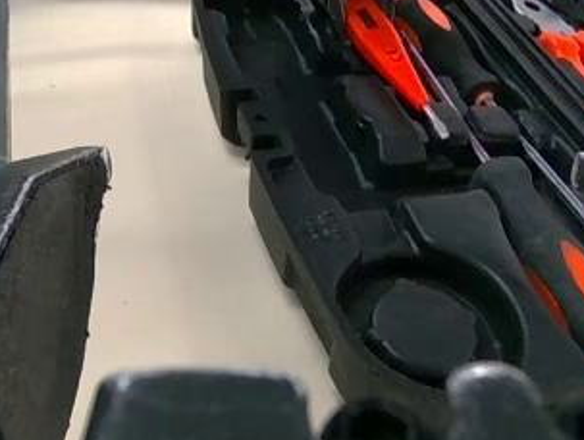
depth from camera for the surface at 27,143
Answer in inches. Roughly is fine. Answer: 11 in
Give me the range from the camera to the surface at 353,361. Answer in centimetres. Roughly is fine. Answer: 22 cm
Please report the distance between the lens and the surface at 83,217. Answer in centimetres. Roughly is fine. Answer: 9 cm
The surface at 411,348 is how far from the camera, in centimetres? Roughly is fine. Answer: 23 cm
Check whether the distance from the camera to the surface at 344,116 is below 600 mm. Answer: Yes
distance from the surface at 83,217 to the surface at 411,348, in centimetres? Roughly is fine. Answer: 16 cm
